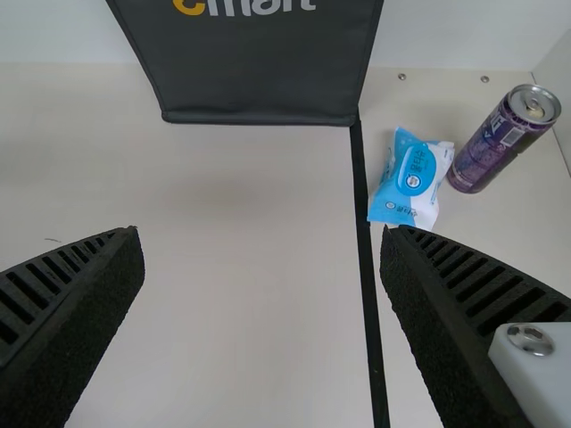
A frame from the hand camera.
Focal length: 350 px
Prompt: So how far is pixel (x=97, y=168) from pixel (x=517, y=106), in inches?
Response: 21.1 in

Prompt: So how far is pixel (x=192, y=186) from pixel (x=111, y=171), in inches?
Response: 4.8 in

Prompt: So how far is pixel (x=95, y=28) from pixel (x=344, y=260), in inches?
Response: 20.1 in

